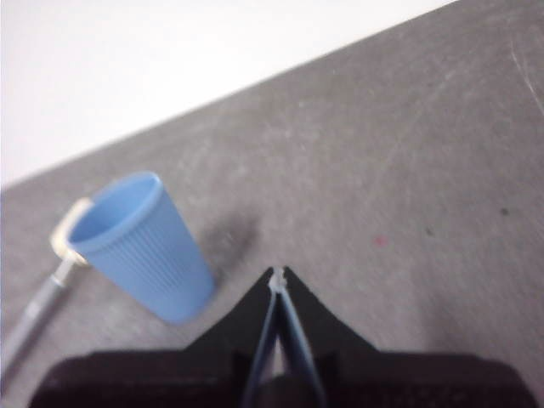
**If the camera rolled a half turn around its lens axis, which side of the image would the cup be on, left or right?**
right

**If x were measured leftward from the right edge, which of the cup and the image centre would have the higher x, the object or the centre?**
the object

